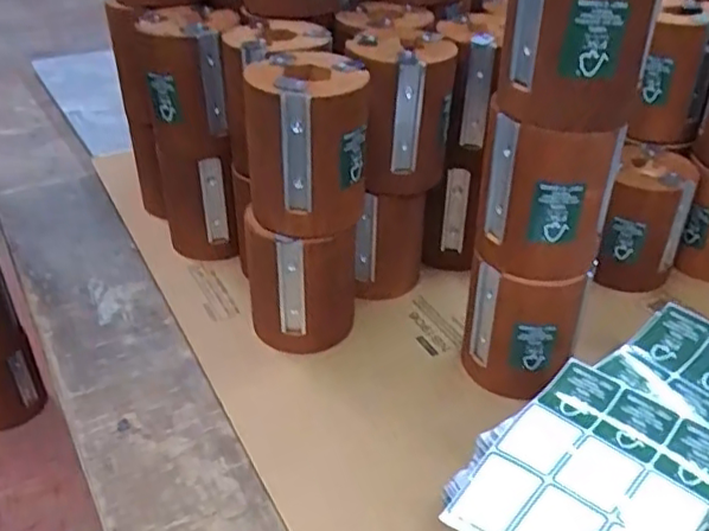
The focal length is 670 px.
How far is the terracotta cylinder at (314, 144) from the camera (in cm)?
45.2
